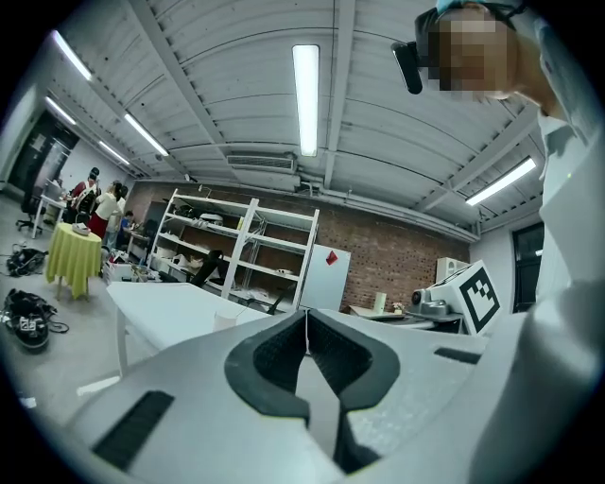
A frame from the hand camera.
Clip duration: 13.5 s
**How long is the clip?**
13.5 seconds

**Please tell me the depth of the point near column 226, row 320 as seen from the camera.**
Around 0.44 m.

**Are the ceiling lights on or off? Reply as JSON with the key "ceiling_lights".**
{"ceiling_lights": "on"}

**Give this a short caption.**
Gripper's view of a busy workshop

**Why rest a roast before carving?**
Resting lets the juices settle so the meat stays moist when it is cut.

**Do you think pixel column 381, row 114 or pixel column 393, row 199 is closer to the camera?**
The nearer one is pixel column 381, row 114.

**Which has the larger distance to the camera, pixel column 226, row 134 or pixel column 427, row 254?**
Pixel column 427, row 254, I'd say.

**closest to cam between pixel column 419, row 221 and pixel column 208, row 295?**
That would be pixel column 208, row 295.

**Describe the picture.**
A fisheye view past dark gripper jaws shows a workshop-like room with white tables, shelving, a brick wall, a person close by at the right and several people in the background.

